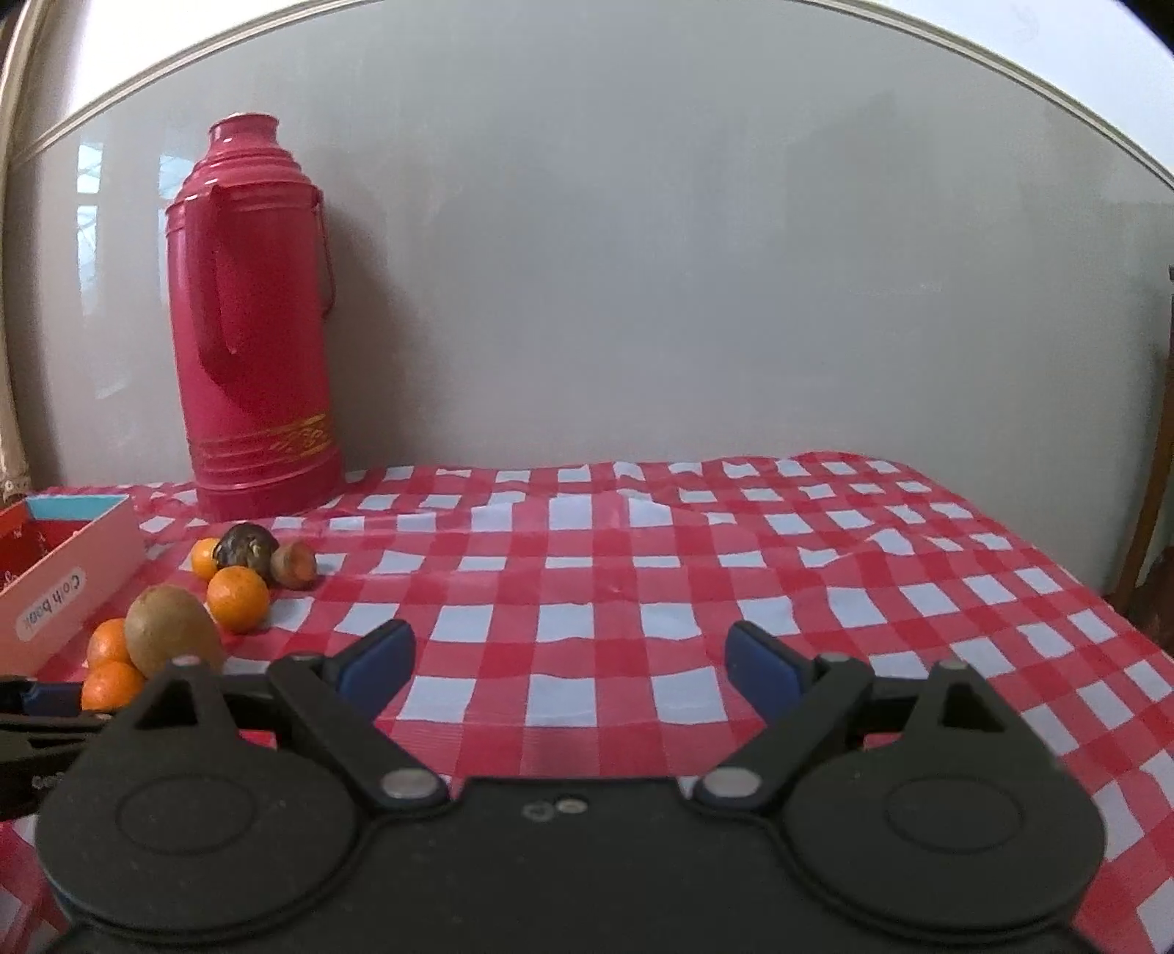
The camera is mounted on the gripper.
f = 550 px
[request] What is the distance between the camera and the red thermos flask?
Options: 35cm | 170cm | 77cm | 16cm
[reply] 35cm
